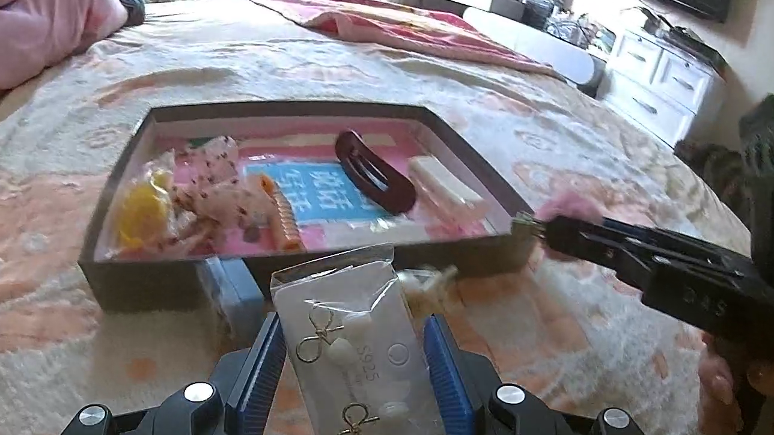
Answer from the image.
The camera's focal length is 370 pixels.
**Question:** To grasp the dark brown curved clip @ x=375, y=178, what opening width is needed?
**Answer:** It's about 3.2 centimetres across.

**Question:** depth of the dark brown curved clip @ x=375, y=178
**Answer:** I'd estimate 30.5 centimetres.

